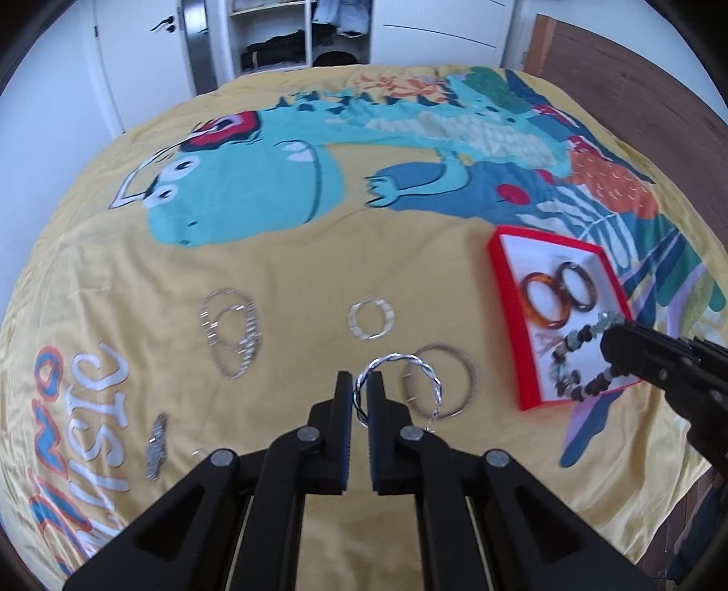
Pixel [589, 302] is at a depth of 28 centimeters.
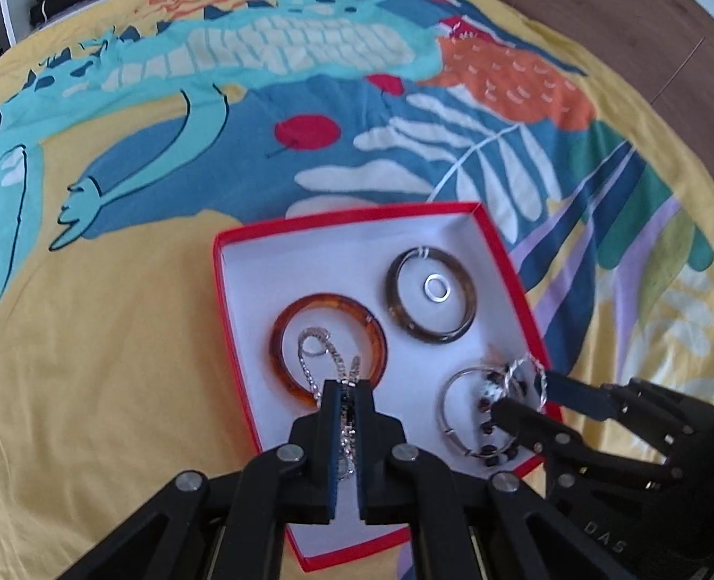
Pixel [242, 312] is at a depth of 20 centimeters.
